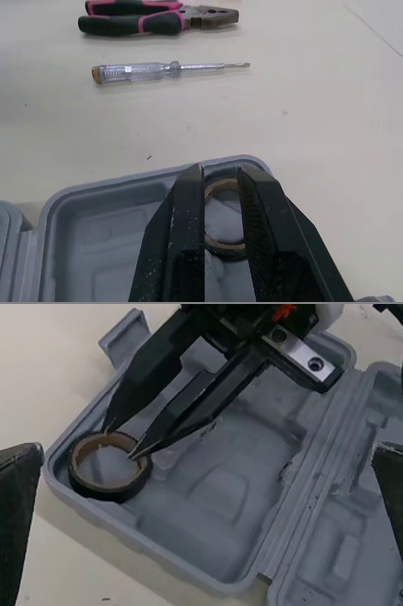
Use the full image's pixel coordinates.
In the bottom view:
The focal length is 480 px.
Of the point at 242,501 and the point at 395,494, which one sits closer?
the point at 395,494

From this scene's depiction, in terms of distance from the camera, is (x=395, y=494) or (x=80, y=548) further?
(x=80, y=548)

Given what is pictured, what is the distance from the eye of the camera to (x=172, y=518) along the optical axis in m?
0.246

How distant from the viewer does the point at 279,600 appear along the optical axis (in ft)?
0.735

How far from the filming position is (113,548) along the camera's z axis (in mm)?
235

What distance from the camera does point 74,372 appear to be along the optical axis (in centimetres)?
28.8

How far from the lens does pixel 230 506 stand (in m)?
0.256

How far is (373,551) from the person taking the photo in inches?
10.24

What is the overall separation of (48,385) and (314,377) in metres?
0.161

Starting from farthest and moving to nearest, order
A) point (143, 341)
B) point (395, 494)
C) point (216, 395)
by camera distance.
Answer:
point (143, 341), point (216, 395), point (395, 494)

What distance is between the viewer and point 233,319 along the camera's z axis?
7.82 inches

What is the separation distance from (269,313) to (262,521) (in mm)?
112

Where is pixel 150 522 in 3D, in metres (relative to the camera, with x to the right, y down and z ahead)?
(-0.026, 0.034, 0.242)

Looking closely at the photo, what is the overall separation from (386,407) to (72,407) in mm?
196

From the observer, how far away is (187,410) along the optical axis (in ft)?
0.741

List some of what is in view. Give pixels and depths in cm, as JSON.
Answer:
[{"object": "tool case", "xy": [263, 507], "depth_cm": 26.0}]

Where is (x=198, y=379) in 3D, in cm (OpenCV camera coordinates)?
(-0.2, -3.6, 22.4)

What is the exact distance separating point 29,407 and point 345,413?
18.7 cm
